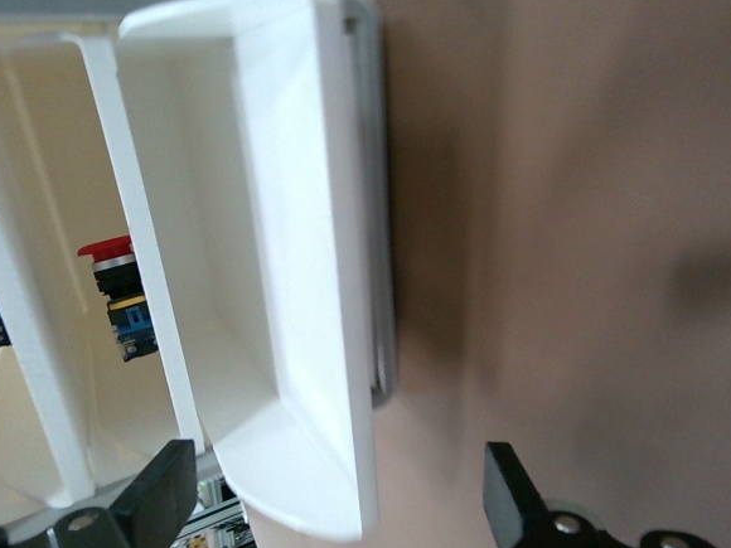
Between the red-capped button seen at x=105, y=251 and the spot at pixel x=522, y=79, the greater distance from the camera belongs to the red-capped button seen at x=105, y=251.
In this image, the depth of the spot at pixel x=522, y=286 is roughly nine inches.
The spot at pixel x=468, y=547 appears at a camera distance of thirteen inches.
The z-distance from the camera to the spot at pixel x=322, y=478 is twelve inches.
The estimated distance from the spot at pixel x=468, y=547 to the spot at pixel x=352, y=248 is ten inches.
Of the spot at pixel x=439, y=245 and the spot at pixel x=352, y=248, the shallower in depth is the spot at pixel x=352, y=248.
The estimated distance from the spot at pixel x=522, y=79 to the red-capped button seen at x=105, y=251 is ten inches.
